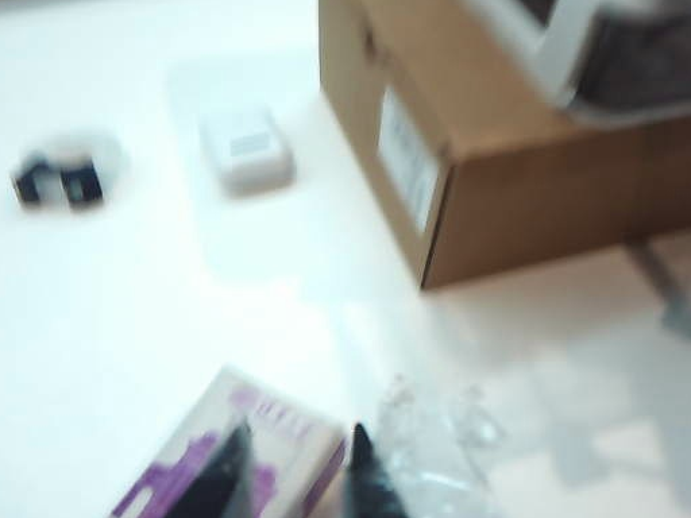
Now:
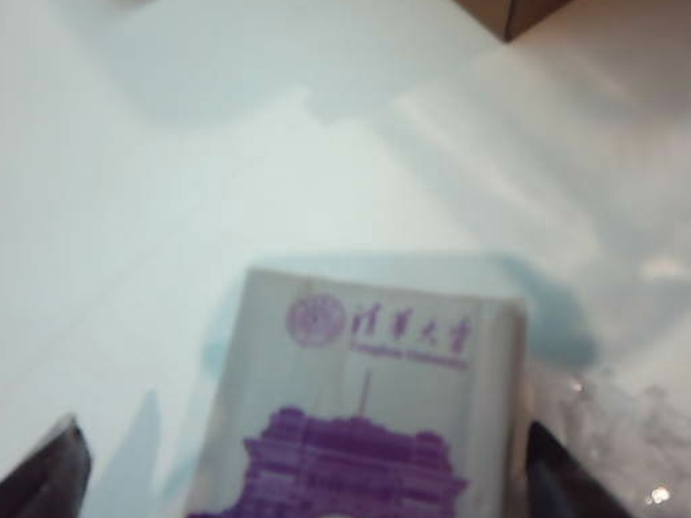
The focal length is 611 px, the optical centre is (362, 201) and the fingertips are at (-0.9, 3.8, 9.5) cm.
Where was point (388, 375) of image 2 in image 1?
[263, 436]
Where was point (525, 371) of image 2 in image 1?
[333, 465]
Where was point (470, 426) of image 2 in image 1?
[291, 469]
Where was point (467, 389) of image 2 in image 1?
[298, 454]
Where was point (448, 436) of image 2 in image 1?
[280, 468]
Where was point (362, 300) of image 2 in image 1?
[267, 397]
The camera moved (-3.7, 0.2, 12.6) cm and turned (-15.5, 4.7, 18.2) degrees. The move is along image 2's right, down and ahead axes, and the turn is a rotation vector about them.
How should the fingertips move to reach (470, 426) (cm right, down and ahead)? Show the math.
In image 1: (291, 469)
Lens distortion: small
Without the rotation = (291, 469) rotated by (15.5, -4.7, -18.2) degrees = (304, 308)
Disparity in x = 304 - 470 = -166 px
Pixels from centre = 304 - 362 = -58 px
Depth = (focal length × move right - pixels from centre × move ahead) / disparity = (611 × (-3.7) - (-58) × 12.6) / (-166) = (-2260.7 - (-730.8)) / (-166) = -1529.9 / (-166) = 9.2 cm
Right of the camera = (x - centre x) × depth / focal length = (470 - 362) × 9.2 / 611 = 1.6 cm
Down from the camera = (y - centre y) × depth / focal length = (426 - 201) × 9.2 / 611 = 3.4 cm
Offset = (right, down, depth) - fingertips = (1.6, 3.4, 9.2) - (-0.9, 3.8, 9.5) = (2.5, -0.4, -0.3) cm
Between the fingers? maybe
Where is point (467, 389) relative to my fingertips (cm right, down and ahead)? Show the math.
In image 1: (298, 454)
Lens distortion: small
Without the rotation = (298, 454) rotated by (15.5, -4.7, -18.2) degrees = (306, 294)
Disparity in x = 306 - 467 = -161 px
Pixels from centre = 306 - 362 = -56 px
Depth = (focal length × move right - pixels from centre × move ahead) / disparity = (611 × (-3.7) - (-56) × 12.6) / (-161) = (-2260.7 - (-705.6)) / (-161) = -1555.1 / (-161) = 9.7 cm
Right of the camera = (x - centre x) × depth / focal length = (467 - 362) × 9.7 / 611 = 1.7 cm
Down from the camera = (y - centre y) × depth / focal length = (389 - 201) × 9.7 / 611 = 3.0 cm
Offset = (right, down, depth) - fingertips = (1.7, 3.0, 9.7) - (-0.9, 3.8, 9.5) = (2.6, -0.8, 0.2) cm
Between the fingers? maybe
